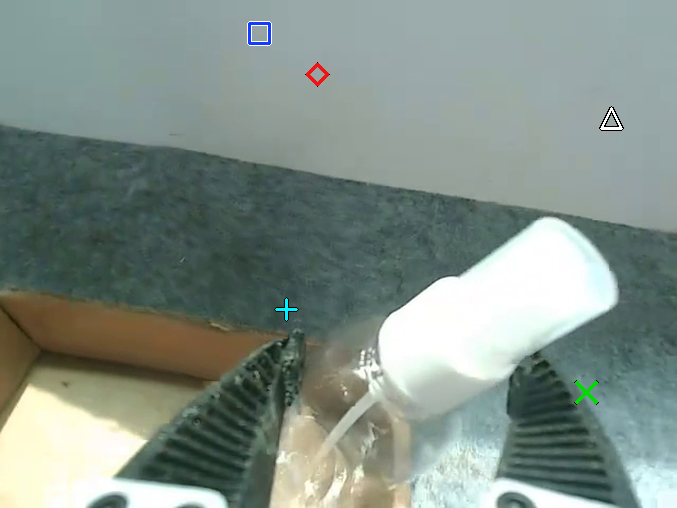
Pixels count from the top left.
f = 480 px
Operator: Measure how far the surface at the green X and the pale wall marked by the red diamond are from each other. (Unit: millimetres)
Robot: About 196mm
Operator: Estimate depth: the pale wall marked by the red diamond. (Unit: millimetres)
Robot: About 233mm
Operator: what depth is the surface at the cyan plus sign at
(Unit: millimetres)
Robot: About 224mm
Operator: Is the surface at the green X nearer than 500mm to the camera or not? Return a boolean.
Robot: True
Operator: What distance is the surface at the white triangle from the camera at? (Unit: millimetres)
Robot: About 237mm
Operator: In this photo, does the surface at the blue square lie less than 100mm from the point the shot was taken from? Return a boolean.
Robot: False
